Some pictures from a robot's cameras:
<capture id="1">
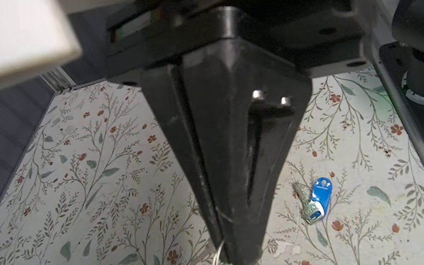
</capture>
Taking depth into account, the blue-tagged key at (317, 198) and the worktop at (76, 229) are 366 mm apart.
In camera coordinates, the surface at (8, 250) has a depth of 474 mm.
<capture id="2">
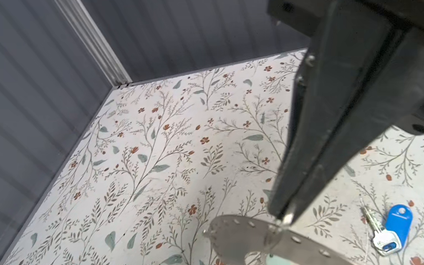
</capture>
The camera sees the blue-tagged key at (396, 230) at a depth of 287 mm.
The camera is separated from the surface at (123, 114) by 657 mm.
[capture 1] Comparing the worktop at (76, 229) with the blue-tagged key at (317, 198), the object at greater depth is the worktop.
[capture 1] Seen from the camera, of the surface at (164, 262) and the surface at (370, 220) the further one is the surface at (164, 262).
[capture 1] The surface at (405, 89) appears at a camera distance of 371 mm.
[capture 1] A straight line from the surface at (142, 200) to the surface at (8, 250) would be 249 mm long.
